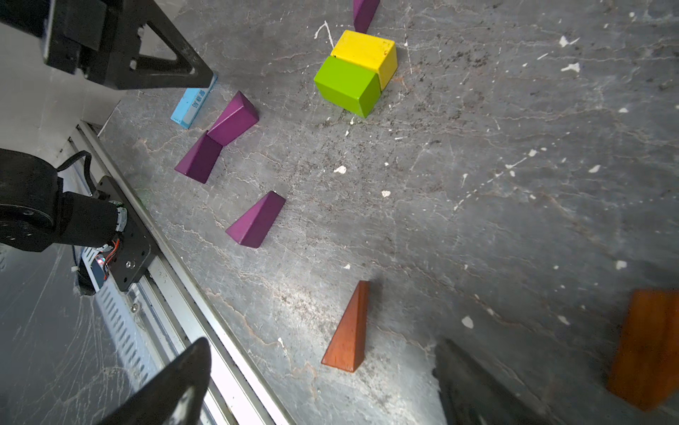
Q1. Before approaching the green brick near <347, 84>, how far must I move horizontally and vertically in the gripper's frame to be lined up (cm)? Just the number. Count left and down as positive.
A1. [-1.7, -8.9]

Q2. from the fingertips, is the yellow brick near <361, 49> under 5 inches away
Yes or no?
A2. No.

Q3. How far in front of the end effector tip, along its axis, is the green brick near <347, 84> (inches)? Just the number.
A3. 7.6

